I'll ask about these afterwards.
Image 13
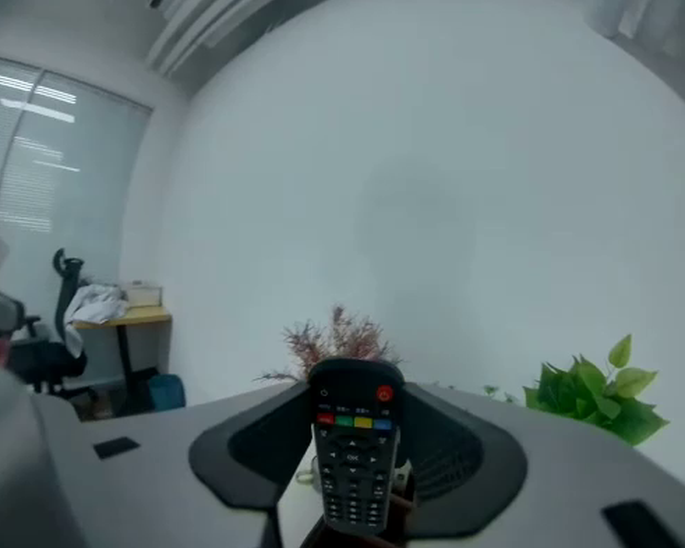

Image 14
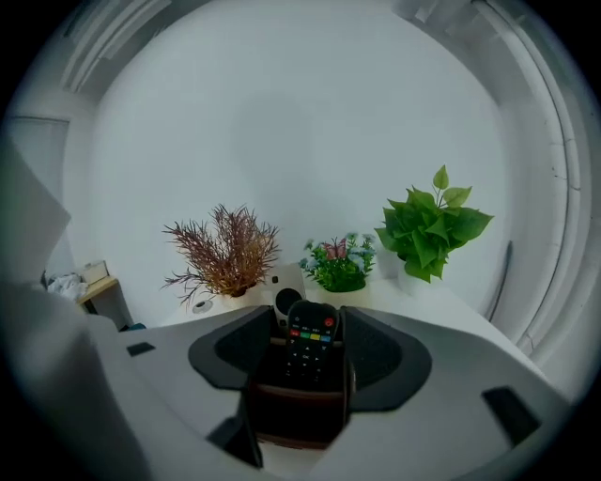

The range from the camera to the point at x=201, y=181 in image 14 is 0.353 metres.
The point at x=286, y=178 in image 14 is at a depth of 0.340 metres.
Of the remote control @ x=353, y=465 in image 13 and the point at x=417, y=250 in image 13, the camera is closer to the remote control @ x=353, y=465 in image 13.
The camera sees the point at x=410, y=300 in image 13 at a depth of 0.415 metres.
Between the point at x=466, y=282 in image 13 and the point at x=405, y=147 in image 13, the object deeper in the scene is the point at x=405, y=147 in image 13.
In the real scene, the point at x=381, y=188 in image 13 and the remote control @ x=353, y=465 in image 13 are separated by 0.483 metres, point to point.
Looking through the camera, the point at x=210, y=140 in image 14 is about 0.324 metres away.
